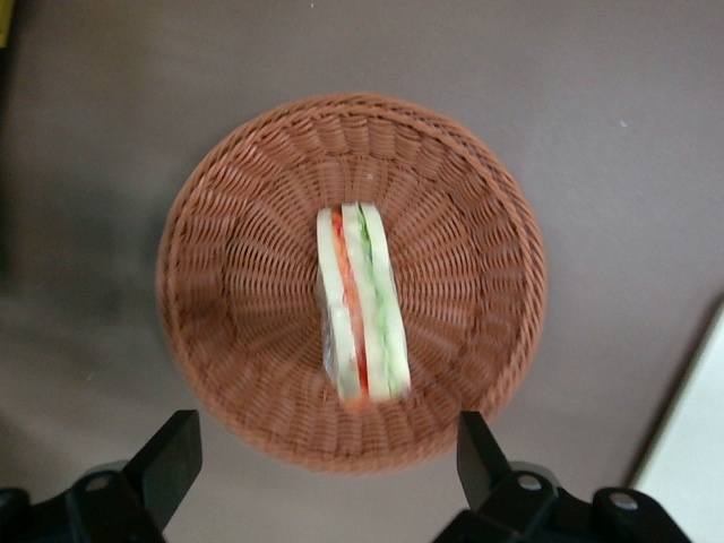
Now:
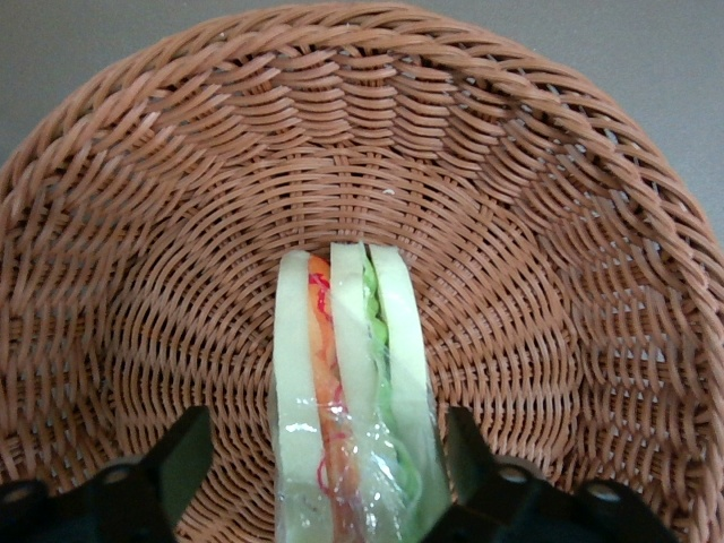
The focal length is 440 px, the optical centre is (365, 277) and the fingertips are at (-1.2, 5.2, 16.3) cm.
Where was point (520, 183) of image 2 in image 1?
[437, 170]
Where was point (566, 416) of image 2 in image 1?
[473, 292]
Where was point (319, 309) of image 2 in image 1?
[338, 236]
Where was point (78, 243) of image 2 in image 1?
[222, 200]
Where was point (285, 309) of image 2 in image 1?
[321, 238]
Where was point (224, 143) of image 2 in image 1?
[284, 158]
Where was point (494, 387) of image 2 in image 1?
[431, 278]
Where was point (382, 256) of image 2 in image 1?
[368, 210]
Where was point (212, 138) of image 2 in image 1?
[278, 156]
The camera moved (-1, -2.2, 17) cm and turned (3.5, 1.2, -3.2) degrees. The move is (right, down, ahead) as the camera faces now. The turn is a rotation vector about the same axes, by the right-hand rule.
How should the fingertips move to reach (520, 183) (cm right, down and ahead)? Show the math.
In image 1: (437, 170)
Lens distortion: small
With the camera's turn undone = (437, 170) rotated by (-3.5, -1.2, 3.2) degrees = (432, 202)
Disparity in x = 432 - 520 = -88 px
Pixels from centre = 432 - 365 = 67 px
Depth = (focal length * move right - pixels from centre * move ahead) / disparity = (440 * (-1) - 67 * 17) / (-88) = (-440 - 1139) / (-88) = -1579 / (-88) = 17.9 cm
Right of the camera = (x - centre x) * depth / focal length = (520 - 365) * 17.9 / 440 = 6.3 cm
Down from the camera = (y - centre y) * depth / focal length = (183 - 277) * 17.9 / 440 = -3.8 cm
Offset = (right, down, depth) - fingertips = (6.3, -3.8, 17.9) - (-1.2, 5.2, 16.3) = (7.5, -9.0, 1.6) cm
Would the fingertips close on that exact spot? no
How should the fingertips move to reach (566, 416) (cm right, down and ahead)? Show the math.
In image 1: (473, 292)
Lens distortion: small
With the camera's turn undone = (473, 292) rotated by (-3.5, -1.2, 3.2) degrees = (462, 325)
Disparity in x = 462 - 566 = -104 px
Pixels from centre = 462 - 365 = 97 px
Depth = (focal length * move right - pixels from centre * move ahead) / disparity = (440 * (-1) - 97 * 17) / (-104) = (-440 - 1649) / (-104) = -2089 / (-104) = 20.1 cm
Right of the camera = (x - centre x) * depth / focal length = (566 - 365) * 20.1 / 440 = 9.2 cm
Down from the camera = (y - centre y) * depth / focal length = (416 - 277) * 20.1 / 440 = 6.3 cm
Offset = (right, down, depth) - fingertips = (9.2, 6.3, 20.1) - (-1.2, 5.2, 16.3) = (10.4, 1.1, 3.8) cm
Would the fingertips close on that exact spot? no
